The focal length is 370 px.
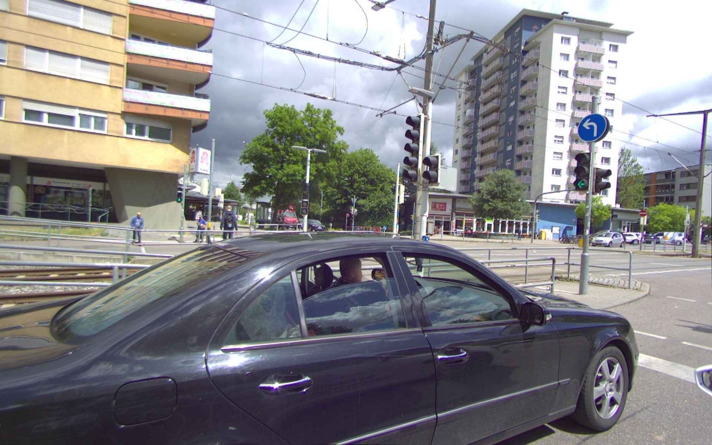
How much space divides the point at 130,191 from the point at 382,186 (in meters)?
45.7

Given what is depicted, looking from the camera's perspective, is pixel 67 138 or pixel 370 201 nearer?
pixel 67 138

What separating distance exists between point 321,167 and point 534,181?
46.4m

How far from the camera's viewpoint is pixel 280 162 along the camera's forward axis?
30.6m

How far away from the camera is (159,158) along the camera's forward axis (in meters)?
22.7

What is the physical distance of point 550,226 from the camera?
178ft

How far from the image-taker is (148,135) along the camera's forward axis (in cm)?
2250

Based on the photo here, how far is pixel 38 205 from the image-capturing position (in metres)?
23.1

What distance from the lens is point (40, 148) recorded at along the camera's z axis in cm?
2004

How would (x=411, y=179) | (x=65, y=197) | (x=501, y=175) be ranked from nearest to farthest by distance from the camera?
(x=411, y=179) < (x=65, y=197) < (x=501, y=175)

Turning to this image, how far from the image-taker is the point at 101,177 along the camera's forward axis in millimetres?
24713

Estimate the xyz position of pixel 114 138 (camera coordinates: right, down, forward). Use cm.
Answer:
(-1446, -495, 2156)

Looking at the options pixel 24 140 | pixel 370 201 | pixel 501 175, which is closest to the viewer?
pixel 24 140

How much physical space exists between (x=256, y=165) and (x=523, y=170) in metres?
56.0

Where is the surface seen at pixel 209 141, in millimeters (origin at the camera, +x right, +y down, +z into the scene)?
(-5701, -3069, 13931)

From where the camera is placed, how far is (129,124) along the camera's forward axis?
21909 millimetres

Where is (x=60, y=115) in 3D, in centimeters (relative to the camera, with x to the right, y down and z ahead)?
(-1698, -601, 2080)

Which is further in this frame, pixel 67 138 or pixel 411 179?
pixel 67 138

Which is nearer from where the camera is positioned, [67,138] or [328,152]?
[67,138]

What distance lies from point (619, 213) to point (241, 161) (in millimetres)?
64029

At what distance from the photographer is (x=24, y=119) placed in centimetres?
1974

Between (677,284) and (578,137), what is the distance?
5.34 meters

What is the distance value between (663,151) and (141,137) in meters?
33.5
